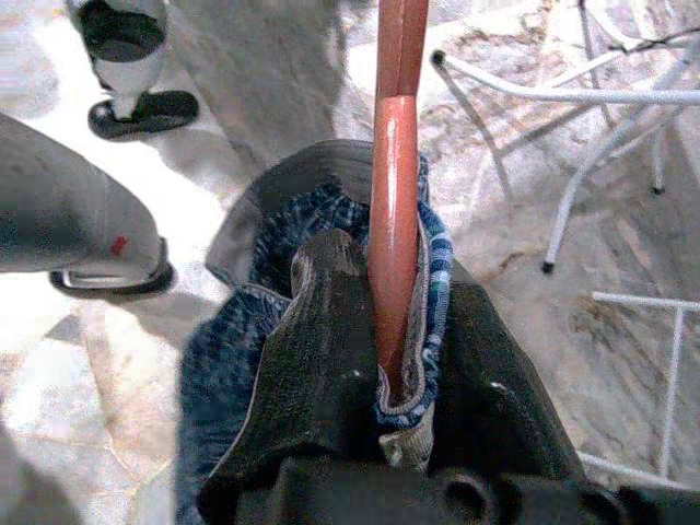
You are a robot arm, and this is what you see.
1. is the surface at (626, 459) nearer to camera compared to the surface at (160, 391)
no
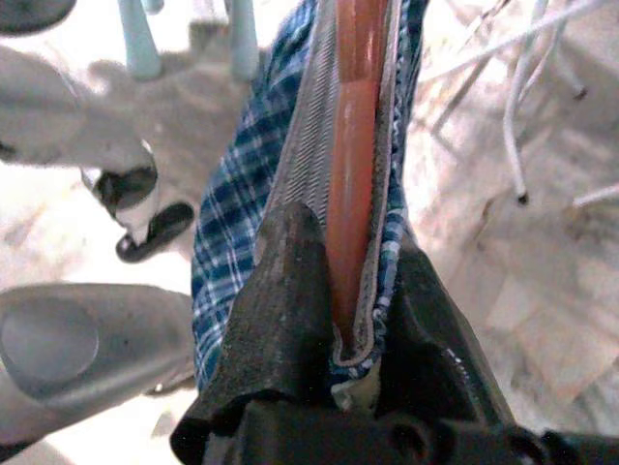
2. is the surface at (354, 220) nearer to camera compared to the surface at (443, 208)
yes
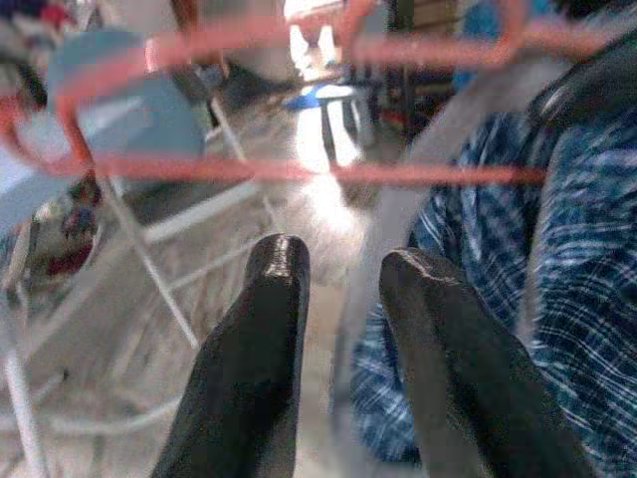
3. is the surface at (282, 285) nearer to camera compared to the surface at (17, 207)
yes
